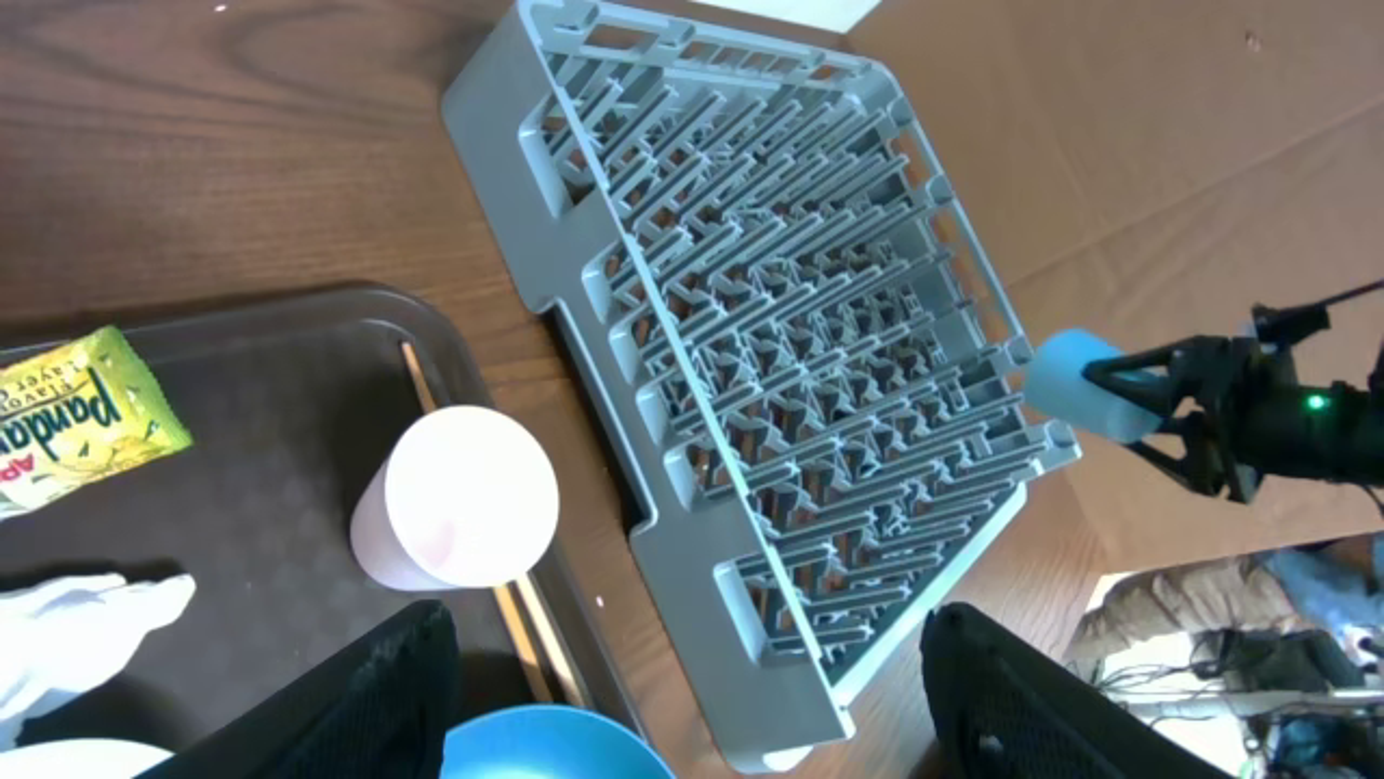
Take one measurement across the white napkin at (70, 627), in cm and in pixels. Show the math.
Physical size ~ 4.1 cm
Endpoints: (41, 585), (107, 679)
Size in the image = sqrt((107 - 41)**2 + (679 - 585)**2) = 115 px
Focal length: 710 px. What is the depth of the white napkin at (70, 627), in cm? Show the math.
Distance = focal length * physical size / size in the image = 710 * 4.1 / 115 = 25.3 cm
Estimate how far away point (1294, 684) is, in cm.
239.0
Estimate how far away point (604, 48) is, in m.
0.487
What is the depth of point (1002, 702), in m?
0.076
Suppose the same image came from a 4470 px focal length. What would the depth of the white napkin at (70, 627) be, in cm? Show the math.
Distance = focal length * physical size / size in the image = 4470 * 4.1 / 115 = 159.4 cm
